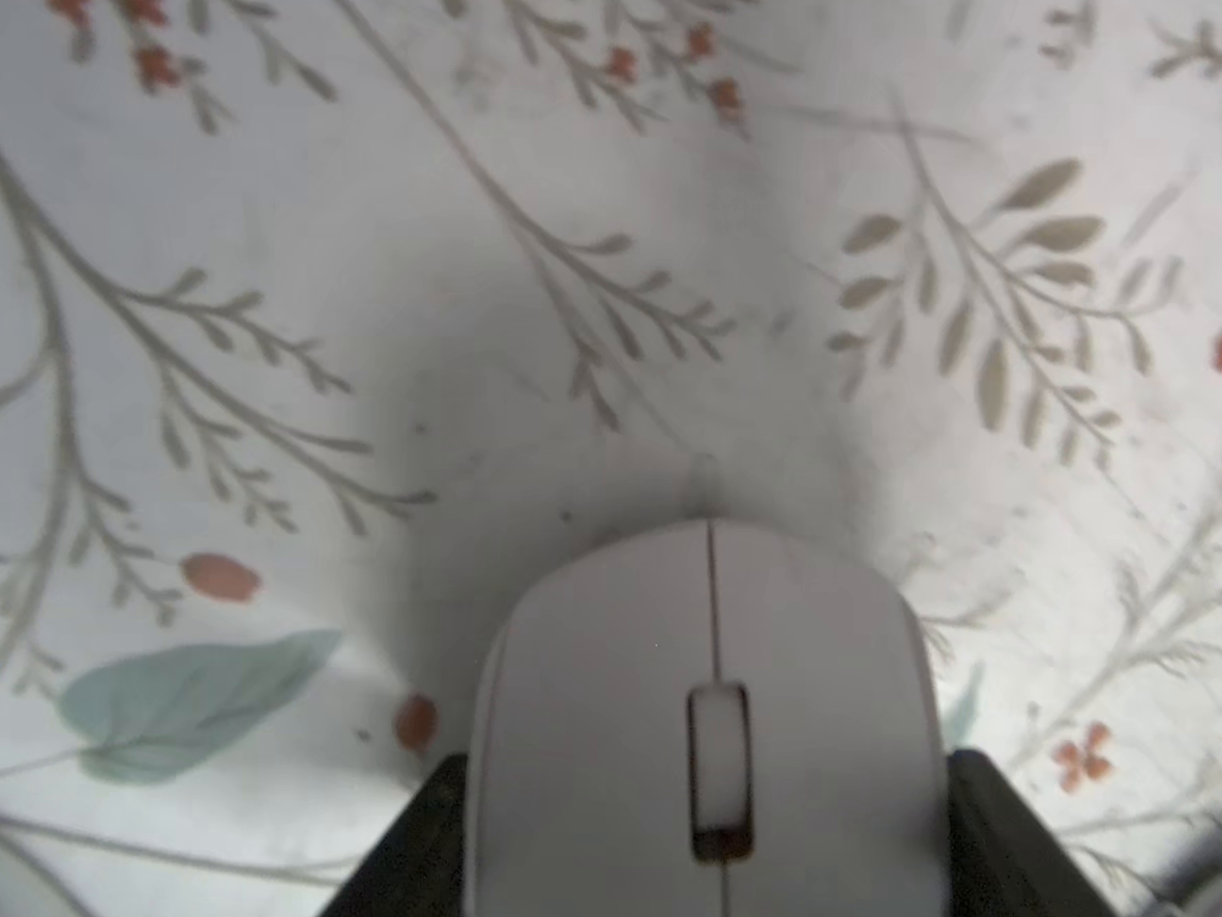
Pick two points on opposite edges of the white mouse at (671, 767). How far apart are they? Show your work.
Actual span: about 5.3 cm
Endpoints: (471, 767), (944, 767)
Span in pixels = 944 - 471 = 473 px
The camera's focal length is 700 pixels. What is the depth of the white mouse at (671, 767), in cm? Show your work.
Depth = focal length * actual span / span in pixels = 700 * 5.3 / 473 = 7.8 cm
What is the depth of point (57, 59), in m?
0.071
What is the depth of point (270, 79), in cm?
7.6
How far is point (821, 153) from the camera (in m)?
0.094
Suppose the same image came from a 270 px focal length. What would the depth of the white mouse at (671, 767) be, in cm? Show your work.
Depth = focal length * actual span / span in pixels = 270 * 5.3 / 473 = 3.0 cm
